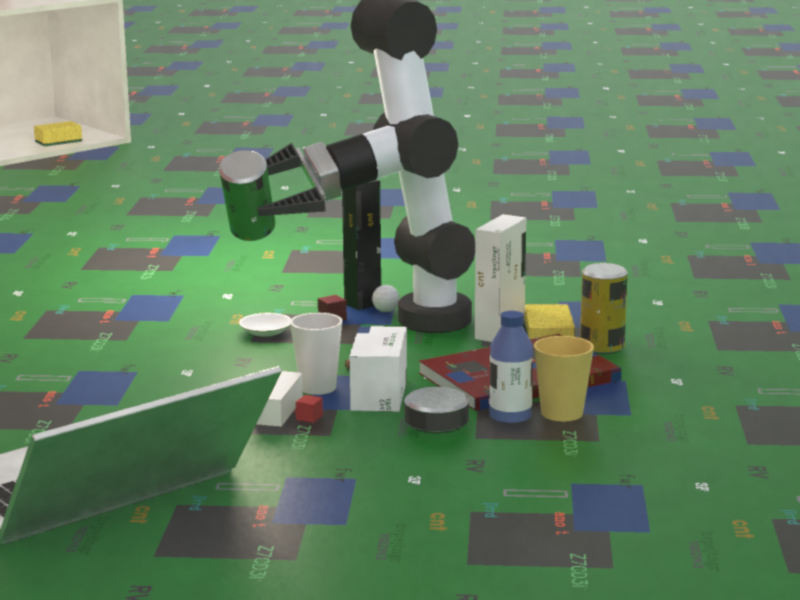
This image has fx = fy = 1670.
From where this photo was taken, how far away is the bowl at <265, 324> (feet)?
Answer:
~8.4 feet.
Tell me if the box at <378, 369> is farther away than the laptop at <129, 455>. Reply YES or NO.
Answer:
YES.
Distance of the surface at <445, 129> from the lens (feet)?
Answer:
~7.8 feet.
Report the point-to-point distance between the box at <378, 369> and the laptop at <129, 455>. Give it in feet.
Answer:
~1.5 feet.
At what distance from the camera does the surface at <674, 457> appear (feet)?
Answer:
~6.9 feet.
